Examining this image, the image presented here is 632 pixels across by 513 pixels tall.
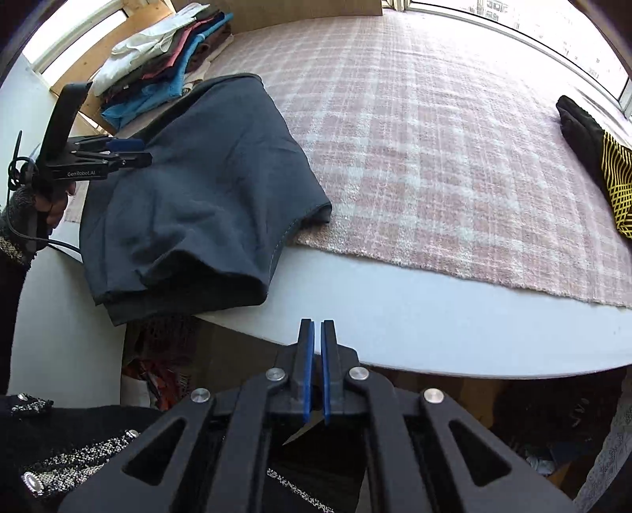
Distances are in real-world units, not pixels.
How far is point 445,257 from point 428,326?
6.1cm

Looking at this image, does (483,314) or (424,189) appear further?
(424,189)

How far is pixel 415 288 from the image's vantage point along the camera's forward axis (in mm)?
188

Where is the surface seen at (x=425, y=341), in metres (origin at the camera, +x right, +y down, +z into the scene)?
(0.087, 0.063, 0.174)

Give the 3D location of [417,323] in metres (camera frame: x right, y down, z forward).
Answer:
(0.080, 0.049, 0.180)

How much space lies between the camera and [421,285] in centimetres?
18.8

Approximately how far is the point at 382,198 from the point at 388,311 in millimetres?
105

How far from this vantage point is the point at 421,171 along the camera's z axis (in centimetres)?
22.1

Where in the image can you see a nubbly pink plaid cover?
(435,138)

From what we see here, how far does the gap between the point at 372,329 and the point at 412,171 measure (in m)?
0.16

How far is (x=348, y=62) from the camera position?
1.034ft

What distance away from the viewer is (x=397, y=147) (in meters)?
0.23

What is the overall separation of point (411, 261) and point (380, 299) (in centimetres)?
4.1

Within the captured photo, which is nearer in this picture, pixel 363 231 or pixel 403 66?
pixel 363 231

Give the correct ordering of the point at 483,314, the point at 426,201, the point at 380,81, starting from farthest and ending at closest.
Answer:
the point at 380,81, the point at 426,201, the point at 483,314

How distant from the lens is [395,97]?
26.4 centimetres

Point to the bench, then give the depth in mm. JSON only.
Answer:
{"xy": [415, 316], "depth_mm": 182}

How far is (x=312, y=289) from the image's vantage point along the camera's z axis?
20.6 centimetres

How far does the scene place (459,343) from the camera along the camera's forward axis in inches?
6.59
